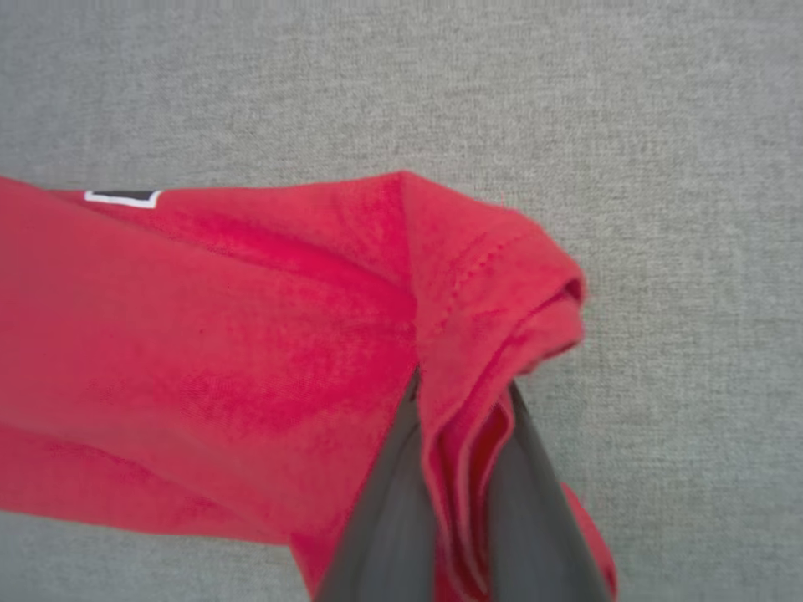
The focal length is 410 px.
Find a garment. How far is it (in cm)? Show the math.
Pixel: (174, 337)
Endpoints: (246, 539), (248, 189)
Apparent size = sqrt((248 - 246)**2 + (539 - 189)**2) = 350 px
Actual size ~ 12.0 cm
Distance = focal length * actual size / apparent size = 410 * 12.0 / 350 = 14.1 cm
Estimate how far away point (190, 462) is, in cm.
13.5
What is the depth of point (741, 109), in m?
0.128
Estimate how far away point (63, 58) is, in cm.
15.8
